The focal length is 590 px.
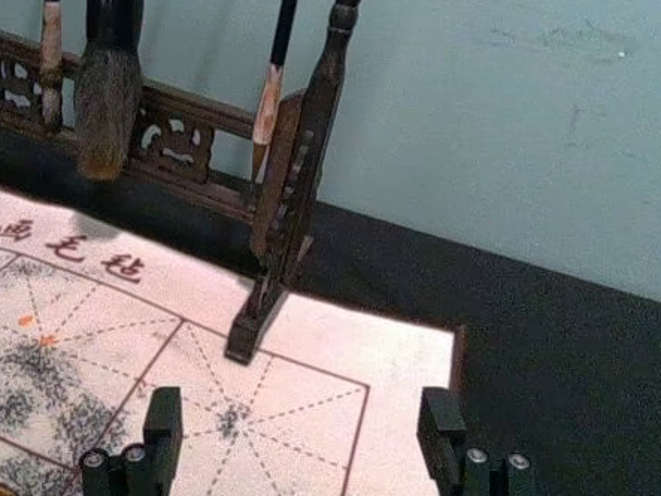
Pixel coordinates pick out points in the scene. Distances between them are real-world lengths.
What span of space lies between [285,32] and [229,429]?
0.571 feet

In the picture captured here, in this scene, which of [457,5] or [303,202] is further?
[457,5]

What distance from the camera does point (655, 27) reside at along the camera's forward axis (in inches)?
13.88

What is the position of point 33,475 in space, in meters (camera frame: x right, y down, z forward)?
(-0.113, 0.087, 0.218)

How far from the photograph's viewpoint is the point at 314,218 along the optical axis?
42.1 centimetres

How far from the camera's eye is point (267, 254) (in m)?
0.274

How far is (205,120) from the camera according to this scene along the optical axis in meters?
0.286

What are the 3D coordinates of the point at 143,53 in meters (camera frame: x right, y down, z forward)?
(-0.137, -0.143, 0.414)

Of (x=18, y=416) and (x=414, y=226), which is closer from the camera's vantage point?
(x=18, y=416)

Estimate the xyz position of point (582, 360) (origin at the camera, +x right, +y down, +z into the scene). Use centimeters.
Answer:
(14.3, 6.4, 35.3)

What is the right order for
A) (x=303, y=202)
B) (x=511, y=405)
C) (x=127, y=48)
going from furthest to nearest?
(x=511, y=405)
(x=303, y=202)
(x=127, y=48)

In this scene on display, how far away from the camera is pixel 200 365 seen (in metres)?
0.284

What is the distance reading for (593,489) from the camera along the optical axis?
280 millimetres

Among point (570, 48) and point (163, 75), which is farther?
point (163, 75)

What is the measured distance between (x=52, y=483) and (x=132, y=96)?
0.172 metres

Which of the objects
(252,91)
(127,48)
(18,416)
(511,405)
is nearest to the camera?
(18,416)

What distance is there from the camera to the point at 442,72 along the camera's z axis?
38.3 centimetres

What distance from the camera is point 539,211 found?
0.418 m

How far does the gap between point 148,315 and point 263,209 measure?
0.081 m

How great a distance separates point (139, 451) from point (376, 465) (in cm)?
15.1

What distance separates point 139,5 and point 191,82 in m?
0.167

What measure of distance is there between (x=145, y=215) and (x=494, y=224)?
242 millimetres

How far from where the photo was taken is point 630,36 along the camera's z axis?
35.7 cm
